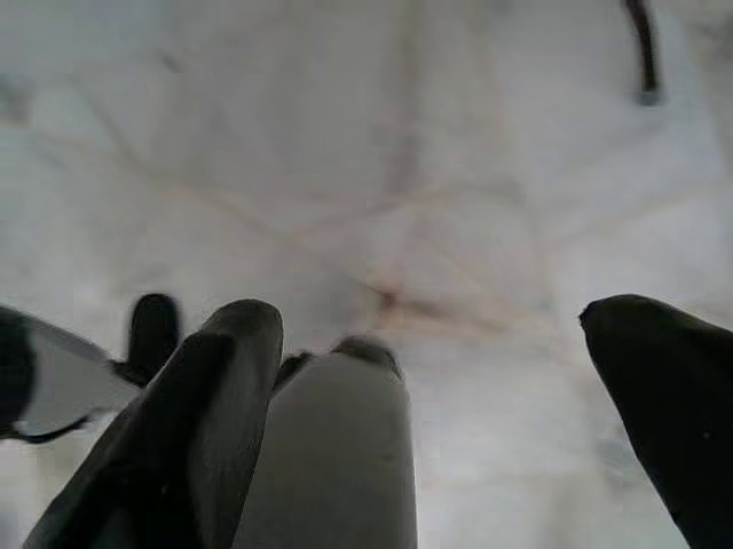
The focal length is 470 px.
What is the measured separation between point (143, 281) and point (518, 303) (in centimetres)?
56.0

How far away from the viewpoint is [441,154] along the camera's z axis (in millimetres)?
696

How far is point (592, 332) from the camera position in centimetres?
9.6

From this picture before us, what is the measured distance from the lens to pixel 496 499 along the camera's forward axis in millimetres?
687

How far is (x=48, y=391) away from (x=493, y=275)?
562mm

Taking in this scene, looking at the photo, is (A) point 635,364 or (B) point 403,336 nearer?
(A) point 635,364

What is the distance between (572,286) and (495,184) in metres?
0.197

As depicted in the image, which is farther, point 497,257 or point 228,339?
point 497,257

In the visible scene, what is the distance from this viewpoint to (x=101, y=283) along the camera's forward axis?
2.232 ft

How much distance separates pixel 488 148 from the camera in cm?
70.4

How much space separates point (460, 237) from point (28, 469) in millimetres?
727

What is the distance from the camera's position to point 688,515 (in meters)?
0.071

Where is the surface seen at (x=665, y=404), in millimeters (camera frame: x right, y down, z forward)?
(50, 23, 75)

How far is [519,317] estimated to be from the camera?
693 mm

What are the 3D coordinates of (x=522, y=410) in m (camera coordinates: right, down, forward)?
(0.245, 0.220, 0.689)

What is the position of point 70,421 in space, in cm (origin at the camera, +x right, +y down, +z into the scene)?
(-26.6, 14.4, 42.1)

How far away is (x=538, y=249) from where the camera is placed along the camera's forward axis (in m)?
0.701

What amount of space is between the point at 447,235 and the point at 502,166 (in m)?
0.138

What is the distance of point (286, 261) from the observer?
680 millimetres

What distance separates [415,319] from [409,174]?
0.217 meters
